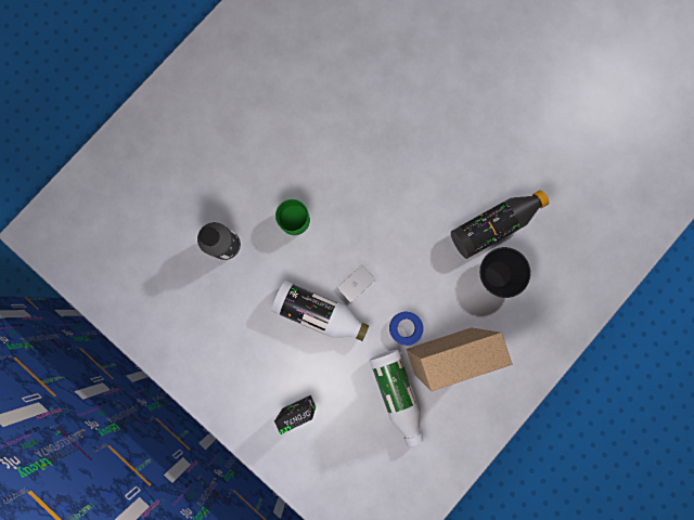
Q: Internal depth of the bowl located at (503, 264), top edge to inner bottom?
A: ~4 cm
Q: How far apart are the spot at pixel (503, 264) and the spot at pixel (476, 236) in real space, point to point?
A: ~9 cm
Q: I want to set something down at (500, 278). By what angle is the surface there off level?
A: ~1°
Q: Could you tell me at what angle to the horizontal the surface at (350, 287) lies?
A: ~5°
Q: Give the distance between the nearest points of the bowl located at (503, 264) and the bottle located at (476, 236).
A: ~1 cm
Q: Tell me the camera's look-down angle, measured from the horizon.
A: ~85°
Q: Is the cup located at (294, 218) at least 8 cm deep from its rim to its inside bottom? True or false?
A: false
